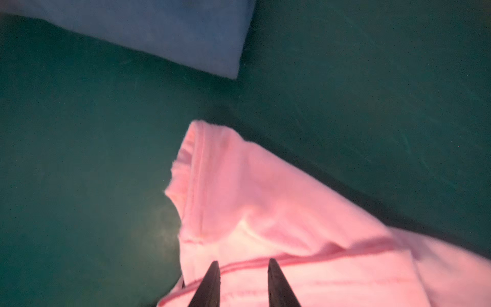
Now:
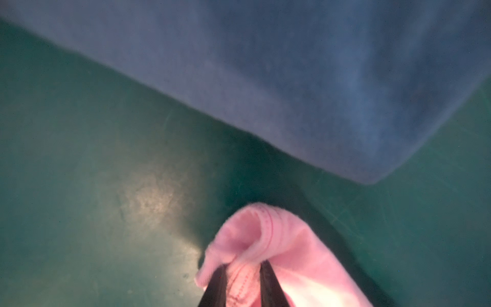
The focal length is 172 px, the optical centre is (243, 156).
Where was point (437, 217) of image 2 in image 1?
[346, 111]
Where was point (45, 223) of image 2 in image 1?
[79, 158]
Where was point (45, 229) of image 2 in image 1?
[79, 162]
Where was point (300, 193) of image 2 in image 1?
[228, 110]
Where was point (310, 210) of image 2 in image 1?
[240, 122]
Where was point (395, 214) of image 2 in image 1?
[308, 115]
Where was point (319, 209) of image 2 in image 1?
[246, 120]
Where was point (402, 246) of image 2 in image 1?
[325, 143]
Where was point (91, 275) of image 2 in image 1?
[106, 195]
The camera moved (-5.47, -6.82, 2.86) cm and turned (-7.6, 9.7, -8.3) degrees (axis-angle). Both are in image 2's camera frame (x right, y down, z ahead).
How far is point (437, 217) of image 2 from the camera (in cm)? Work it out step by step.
Same point in image 1: (346, 111)
Lens distortion: small
Without the rotation = (346, 111) rotated by (7.6, -9.7, 8.3) degrees = (319, 104)
Parallax in x = 319 − 437 = -118 px
Pixels from centre = 319 − 243 = 76 px
Depth = (focal length × move right − pixels from centre × move ahead) / parallax = (172 × (-5.47) − 76 × 2.86) / (-118) = (-940.84 − 217.36) / (-118) = -1158.2 / (-118) = 9.8 cm
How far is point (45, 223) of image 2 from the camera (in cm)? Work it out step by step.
Same point in image 1: (79, 158)
Lens distortion: small, but non-square pixels can throw off triangulation
Depth ≈ 8.6 cm
